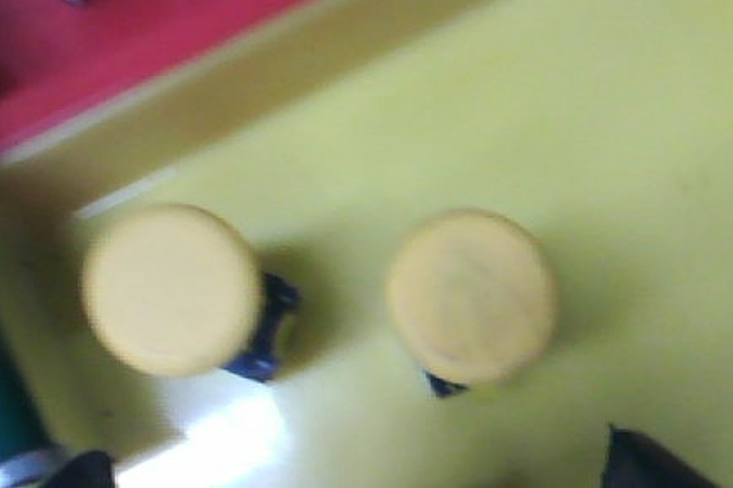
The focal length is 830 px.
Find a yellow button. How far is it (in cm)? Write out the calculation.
Pixel: (173, 289)
Edges: (83, 290), (262, 290)
Size in the image = 262 - 83 = 179 px
Actual size ≈ 3.9 cm
Depth = focal length · actual size / size in the image = 830 · 3.9 / 179 = 18.1 cm
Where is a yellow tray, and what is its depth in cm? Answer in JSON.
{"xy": [652, 78], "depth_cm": 26.3}
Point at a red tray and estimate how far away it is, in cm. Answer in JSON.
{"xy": [10, 61], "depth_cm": 27.0}
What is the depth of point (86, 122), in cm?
23.8
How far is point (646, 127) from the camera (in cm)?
26.1
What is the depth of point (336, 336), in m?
0.256
